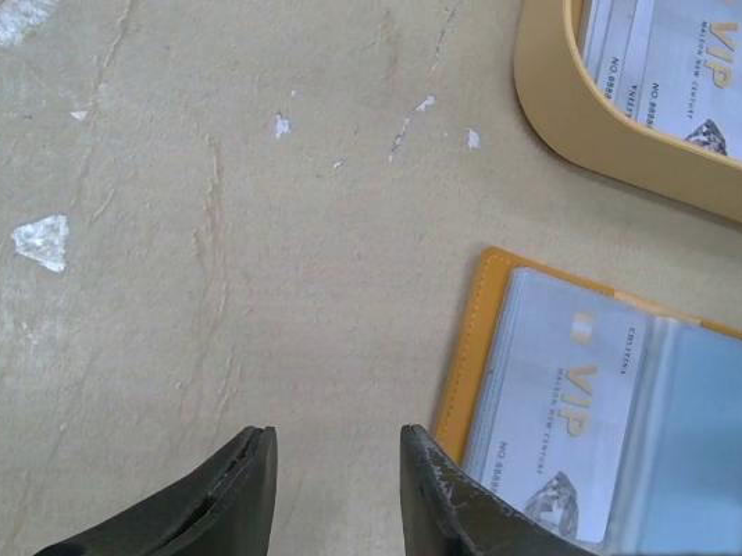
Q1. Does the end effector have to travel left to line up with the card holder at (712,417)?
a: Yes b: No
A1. b

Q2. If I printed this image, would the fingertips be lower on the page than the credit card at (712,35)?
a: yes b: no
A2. a

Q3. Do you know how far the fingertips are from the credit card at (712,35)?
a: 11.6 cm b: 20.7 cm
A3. b

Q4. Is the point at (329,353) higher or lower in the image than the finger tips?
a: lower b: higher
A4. b

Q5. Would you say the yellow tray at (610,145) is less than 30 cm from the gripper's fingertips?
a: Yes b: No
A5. a

